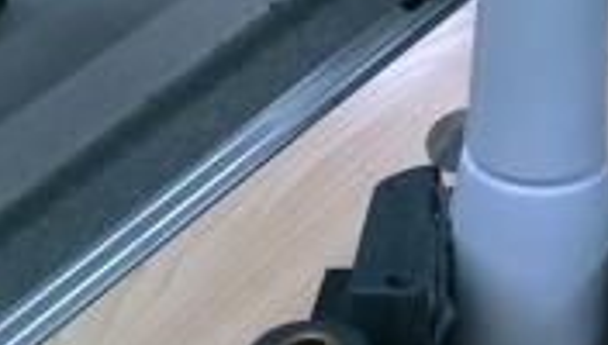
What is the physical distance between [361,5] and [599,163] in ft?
4.76

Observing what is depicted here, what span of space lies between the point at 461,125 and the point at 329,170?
8.3cm

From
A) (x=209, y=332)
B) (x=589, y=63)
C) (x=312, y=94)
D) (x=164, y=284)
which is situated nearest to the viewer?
(x=589, y=63)

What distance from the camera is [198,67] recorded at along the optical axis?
4.905 ft

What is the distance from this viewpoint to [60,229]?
134.2 centimetres

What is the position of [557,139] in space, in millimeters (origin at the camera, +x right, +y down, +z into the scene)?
(29, -4, 81)

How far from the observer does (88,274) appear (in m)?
1.26

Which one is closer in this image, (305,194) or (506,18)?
(506,18)

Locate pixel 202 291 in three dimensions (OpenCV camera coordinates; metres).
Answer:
(-0.052, 0.064, 0.417)

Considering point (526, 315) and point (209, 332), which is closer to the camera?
point (526, 315)

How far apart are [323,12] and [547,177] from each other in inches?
57.36

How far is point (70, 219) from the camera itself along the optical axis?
134.9cm

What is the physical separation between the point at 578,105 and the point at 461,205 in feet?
0.06

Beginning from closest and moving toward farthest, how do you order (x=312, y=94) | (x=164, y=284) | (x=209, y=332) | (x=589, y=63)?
(x=589, y=63) → (x=209, y=332) → (x=164, y=284) → (x=312, y=94)

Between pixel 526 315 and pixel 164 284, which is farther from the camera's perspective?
pixel 164 284

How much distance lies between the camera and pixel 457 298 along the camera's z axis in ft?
0.30

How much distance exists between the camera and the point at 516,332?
0.09m

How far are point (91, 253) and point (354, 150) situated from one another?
92.6cm

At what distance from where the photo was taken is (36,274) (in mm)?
1299

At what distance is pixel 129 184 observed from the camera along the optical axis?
1360 millimetres

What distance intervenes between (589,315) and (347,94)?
4.146 ft

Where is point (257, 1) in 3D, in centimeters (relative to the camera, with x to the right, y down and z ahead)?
(-8.5, -34.3, 155.7)

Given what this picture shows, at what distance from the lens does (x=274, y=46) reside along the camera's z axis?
1478 millimetres
